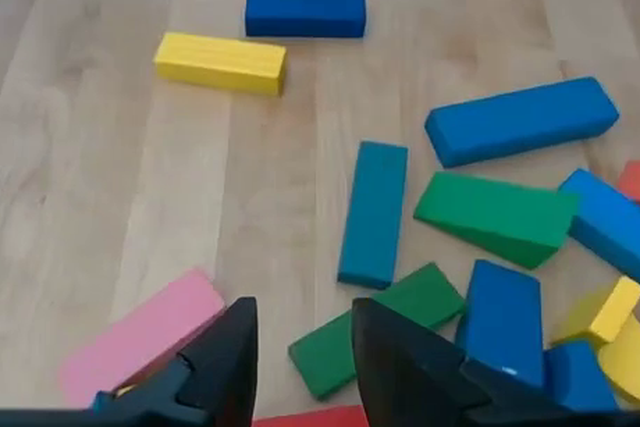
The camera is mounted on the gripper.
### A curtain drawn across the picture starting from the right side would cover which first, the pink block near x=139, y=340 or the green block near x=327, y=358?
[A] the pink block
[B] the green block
[B]

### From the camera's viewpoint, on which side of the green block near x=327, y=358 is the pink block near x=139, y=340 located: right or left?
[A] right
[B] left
[B]

